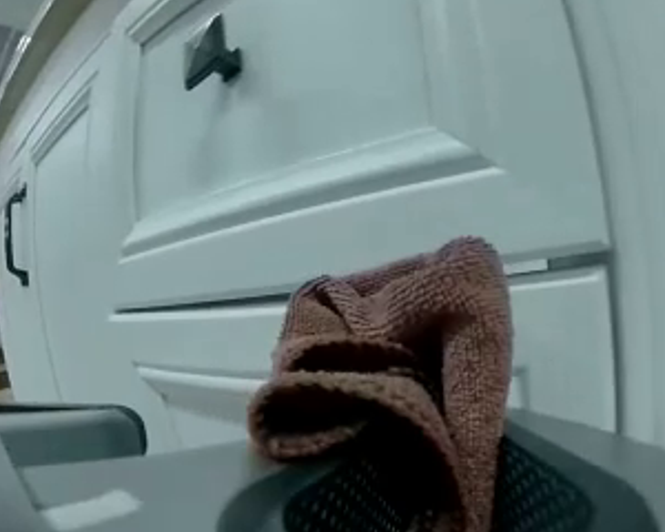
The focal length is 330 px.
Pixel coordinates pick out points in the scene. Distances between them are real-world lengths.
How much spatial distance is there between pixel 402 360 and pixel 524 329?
4.3cm

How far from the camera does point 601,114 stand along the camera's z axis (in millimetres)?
72

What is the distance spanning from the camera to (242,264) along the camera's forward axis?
0.508 ft

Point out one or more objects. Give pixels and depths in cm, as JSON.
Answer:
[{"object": "cloth", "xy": [404, 353], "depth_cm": 8.3}]

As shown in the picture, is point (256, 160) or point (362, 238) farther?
point (256, 160)

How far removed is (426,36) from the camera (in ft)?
0.338

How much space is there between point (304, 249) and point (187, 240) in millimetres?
78

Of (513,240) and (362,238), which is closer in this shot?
(513,240)

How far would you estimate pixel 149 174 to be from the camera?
0.205m

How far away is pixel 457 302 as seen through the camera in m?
0.073

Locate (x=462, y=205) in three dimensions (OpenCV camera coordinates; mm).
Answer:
(40, -20, 99)

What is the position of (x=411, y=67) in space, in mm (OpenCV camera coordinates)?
(25, -73, 109)

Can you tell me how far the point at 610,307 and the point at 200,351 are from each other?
0.606 ft

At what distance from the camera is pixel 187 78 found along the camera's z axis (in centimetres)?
15.4

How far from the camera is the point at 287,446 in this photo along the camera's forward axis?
7.8 cm

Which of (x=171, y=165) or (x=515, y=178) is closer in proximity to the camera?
(x=515, y=178)

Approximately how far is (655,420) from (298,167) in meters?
0.164

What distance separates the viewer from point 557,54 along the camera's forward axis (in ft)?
0.254
